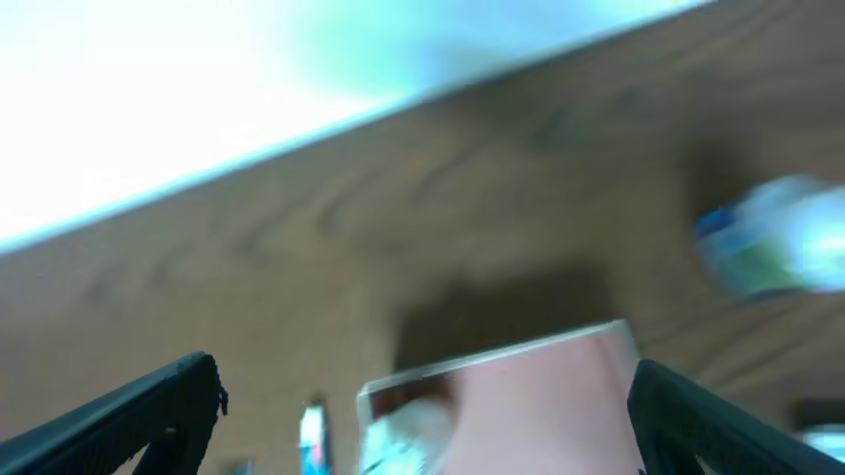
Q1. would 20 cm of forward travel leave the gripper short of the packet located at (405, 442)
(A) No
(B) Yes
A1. A

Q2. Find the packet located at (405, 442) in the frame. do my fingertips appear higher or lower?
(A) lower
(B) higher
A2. B

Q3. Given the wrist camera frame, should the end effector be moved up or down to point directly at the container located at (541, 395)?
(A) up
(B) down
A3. B

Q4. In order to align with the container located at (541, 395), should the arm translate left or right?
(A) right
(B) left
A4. A

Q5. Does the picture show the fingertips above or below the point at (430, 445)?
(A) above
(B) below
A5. A

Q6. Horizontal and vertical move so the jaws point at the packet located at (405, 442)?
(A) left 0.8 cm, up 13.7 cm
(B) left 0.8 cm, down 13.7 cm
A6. B

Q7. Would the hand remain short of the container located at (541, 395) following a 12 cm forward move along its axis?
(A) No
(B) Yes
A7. B

